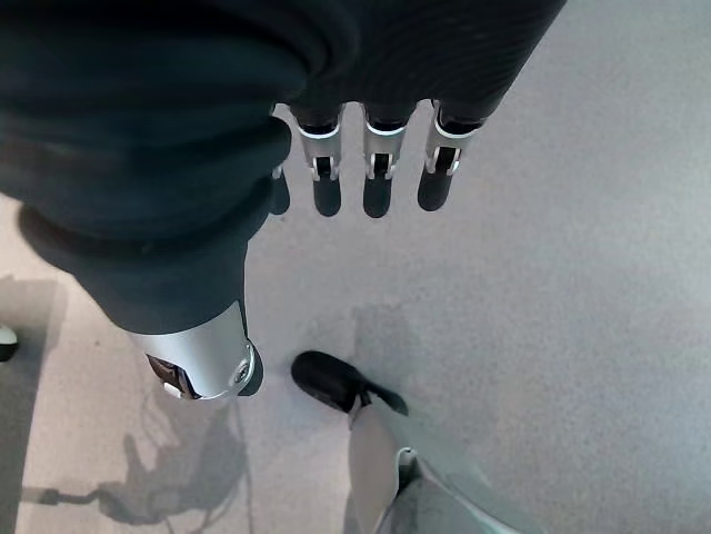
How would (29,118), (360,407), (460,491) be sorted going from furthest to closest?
(360,407) → (460,491) → (29,118)

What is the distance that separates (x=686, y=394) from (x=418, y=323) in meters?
0.428

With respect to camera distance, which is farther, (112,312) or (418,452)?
(418,452)

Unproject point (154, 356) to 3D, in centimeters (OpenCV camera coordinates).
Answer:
(-7.1, 2.9, 13.8)

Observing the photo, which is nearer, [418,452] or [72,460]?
[418,452]

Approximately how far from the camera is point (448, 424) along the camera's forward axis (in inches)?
21.73

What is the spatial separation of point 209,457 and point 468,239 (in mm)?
558

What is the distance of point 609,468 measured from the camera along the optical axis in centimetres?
52.9

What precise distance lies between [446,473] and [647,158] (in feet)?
2.346

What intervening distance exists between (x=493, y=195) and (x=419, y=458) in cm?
52.1

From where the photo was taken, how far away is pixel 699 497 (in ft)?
1.680

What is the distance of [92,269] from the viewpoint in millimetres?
85

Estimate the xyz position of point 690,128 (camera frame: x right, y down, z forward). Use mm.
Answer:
(656, -286, 642)

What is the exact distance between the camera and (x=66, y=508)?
0.552 metres

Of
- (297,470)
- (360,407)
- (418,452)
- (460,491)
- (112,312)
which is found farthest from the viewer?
(297,470)

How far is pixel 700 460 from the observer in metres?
0.523

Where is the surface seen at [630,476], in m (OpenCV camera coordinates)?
(0.442, 0.292, 0.525)

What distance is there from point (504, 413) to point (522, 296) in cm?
19.2

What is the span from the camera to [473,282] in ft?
1.970

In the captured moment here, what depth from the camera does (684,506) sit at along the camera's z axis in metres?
0.511

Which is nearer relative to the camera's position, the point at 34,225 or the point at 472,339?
the point at 34,225

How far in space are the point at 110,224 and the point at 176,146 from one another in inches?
0.89

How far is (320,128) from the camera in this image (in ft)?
0.495
